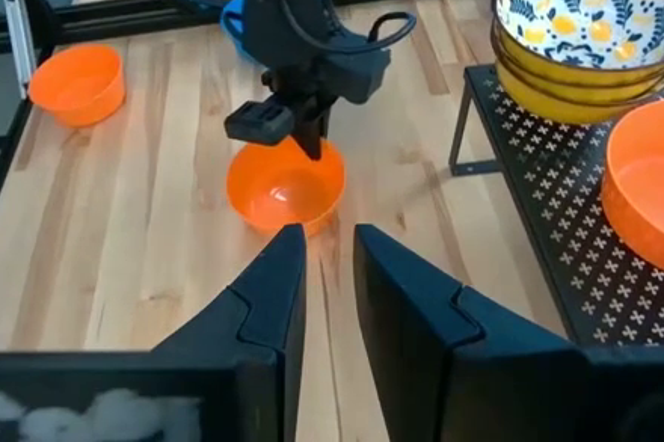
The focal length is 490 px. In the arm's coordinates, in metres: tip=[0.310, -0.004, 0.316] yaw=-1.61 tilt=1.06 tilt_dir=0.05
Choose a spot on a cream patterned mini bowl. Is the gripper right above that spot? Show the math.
Cream patterned mini bowl: pixel (599, 18)
Spot straight below the gripper: below the picture
Gap right in the picture ≈ 0.194 m
Gap up in the picture ≈ 0.259 m
Picture right, in the arm's axes = (cos(yaw), sin(yaw)) = (cos(-1.61), sin(-1.61)) = (-0.039, -0.999)
Picture up, in the arm's axes = (-sin(yaw), cos(yaw)) = (0.999, -0.039)
Move = gap right × picture right + gap up × picture up = 0.194 × (-0.039, -0.999) + 0.259 × (0.999, -0.039) = (0.251, -0.204) m
New position = tip + move = (0.310, -0.004) + (0.251, -0.204) = (0.561, -0.208) m
Length of the move = √(0.251² + (-0.204)²) = 0.323 m
Lined up (within 0.02 m)? 0.323 ≥ 0.02, so no
